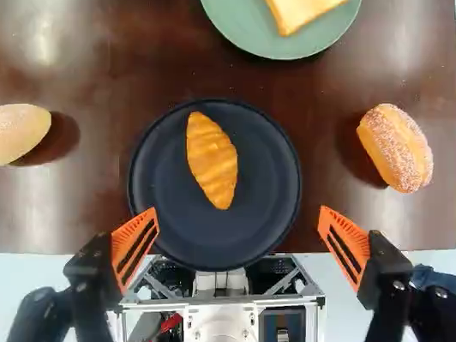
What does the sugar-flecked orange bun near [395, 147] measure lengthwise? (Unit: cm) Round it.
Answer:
13 cm, roughly.
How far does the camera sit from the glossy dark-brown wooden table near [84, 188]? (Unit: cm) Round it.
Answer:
The depth is 32 cm.
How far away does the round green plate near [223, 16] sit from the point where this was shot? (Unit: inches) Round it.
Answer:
The round green plate near [223, 16] sits about 12 in away.
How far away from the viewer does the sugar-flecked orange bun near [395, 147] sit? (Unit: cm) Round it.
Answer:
Around 28 cm.
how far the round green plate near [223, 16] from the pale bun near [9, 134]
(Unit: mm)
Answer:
Around 340 mm, point to point.
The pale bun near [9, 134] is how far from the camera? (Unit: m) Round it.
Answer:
About 0.26 m.
